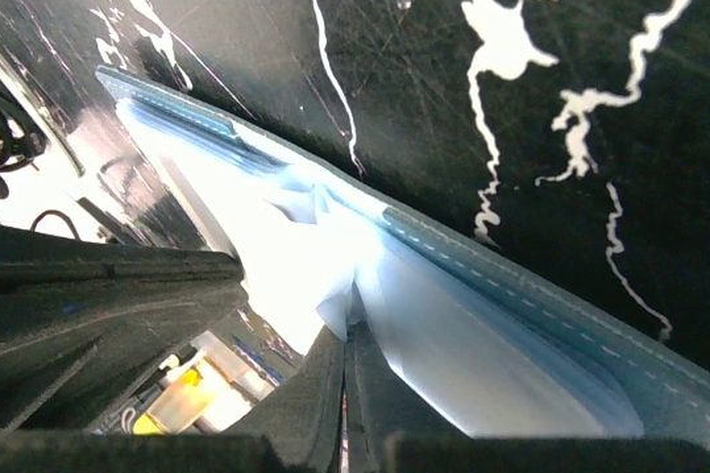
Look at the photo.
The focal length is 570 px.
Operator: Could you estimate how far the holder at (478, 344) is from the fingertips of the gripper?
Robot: About 5.6 centimetres
